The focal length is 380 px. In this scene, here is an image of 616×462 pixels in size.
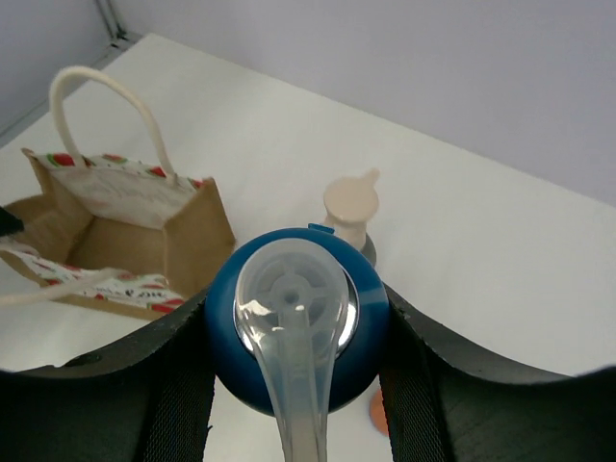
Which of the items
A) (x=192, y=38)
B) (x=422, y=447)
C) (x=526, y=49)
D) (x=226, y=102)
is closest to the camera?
(x=422, y=447)

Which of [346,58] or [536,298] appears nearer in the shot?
[536,298]

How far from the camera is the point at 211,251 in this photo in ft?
1.496

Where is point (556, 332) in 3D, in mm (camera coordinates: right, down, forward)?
(328, 130, 492)

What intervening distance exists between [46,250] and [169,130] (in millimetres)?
288

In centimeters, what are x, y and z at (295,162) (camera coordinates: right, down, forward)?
(-2.0, -11.9, 62.3)

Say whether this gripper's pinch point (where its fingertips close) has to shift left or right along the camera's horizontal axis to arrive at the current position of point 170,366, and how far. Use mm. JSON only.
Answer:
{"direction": "left", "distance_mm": 26}

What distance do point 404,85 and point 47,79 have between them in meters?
0.682

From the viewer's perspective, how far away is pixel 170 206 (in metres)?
0.480

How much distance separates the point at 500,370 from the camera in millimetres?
65

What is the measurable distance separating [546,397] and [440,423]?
30 mm

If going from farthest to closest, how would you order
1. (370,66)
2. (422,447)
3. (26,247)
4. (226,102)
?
(226,102) → (370,66) → (26,247) → (422,447)

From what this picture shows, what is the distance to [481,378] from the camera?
5.7 centimetres

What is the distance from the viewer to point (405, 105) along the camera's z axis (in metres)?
0.642

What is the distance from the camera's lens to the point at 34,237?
1.403ft

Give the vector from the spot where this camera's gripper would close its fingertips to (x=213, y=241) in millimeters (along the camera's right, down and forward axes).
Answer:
(-110, -12, 303)

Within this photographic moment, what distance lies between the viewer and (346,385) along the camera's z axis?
0.342ft

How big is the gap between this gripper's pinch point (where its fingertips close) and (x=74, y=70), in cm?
31.7

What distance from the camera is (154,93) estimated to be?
69.4 centimetres

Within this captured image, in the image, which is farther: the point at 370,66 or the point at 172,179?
the point at 370,66

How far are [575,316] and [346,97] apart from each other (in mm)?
497

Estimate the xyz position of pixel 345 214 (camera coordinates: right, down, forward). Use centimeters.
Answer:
(3.2, -1.7, 32.4)

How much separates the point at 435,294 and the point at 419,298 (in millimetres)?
25

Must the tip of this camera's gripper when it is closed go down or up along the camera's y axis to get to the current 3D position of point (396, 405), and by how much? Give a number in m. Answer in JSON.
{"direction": "down", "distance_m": 0.027}

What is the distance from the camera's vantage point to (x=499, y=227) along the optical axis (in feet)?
1.888

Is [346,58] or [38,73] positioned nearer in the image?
[346,58]

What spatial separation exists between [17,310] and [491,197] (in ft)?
2.279
